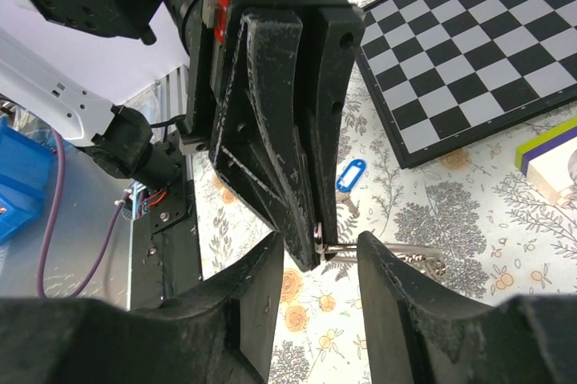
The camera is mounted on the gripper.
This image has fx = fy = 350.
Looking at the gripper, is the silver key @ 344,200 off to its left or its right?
right

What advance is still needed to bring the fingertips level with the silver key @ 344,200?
18.5 cm

